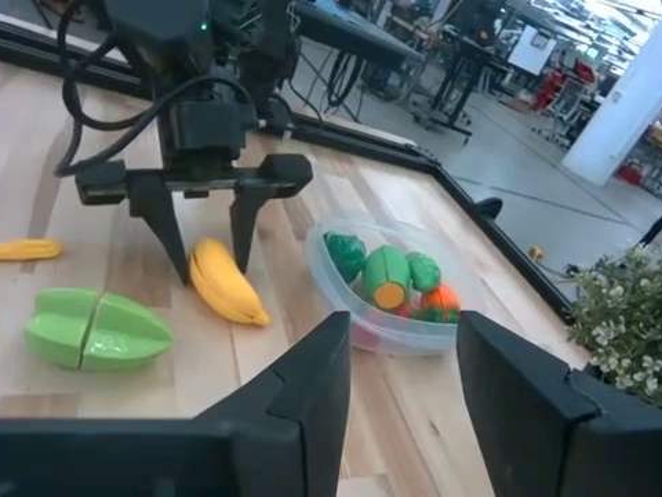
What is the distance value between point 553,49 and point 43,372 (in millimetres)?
5498

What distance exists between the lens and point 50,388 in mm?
266

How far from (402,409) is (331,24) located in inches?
43.90

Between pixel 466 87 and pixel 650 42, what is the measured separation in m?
1.687

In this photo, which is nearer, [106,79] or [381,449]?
[381,449]

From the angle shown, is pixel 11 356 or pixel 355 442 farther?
pixel 355 442

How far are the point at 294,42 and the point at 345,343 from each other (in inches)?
24.31

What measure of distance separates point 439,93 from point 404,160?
444.7 centimetres

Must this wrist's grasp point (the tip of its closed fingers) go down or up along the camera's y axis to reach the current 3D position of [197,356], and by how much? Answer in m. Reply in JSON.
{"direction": "down", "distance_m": 0.056}

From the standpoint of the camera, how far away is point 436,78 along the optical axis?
190.93 inches

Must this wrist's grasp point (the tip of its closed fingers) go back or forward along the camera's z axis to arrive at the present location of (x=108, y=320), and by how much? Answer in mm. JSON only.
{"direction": "forward", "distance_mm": 165}

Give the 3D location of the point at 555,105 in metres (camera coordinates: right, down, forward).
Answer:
(2.479, -1.579, 4.784)

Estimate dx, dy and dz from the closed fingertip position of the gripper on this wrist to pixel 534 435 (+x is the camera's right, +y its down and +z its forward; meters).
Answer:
(0.013, 0.009, -0.042)

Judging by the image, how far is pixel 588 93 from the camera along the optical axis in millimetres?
4603

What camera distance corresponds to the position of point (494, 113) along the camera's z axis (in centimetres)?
506.8

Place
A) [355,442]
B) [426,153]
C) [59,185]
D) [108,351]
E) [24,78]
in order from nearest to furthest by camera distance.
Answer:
[108,351]
[355,442]
[59,185]
[24,78]
[426,153]

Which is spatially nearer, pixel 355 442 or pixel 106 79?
pixel 355 442

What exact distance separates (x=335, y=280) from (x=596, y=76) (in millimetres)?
5356

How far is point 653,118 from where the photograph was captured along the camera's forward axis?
3.846 meters

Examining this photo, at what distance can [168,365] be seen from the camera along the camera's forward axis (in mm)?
306

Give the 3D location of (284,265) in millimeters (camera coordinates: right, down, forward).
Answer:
(-44, 17, 447)

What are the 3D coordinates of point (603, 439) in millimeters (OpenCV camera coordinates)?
(32, 23, 50)

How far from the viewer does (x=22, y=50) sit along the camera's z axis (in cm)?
57.0

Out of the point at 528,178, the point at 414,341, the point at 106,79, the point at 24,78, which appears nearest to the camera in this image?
the point at 414,341

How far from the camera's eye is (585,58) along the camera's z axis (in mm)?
4547

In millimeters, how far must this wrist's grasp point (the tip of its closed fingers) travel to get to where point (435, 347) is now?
270

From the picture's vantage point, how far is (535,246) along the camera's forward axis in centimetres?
300.1
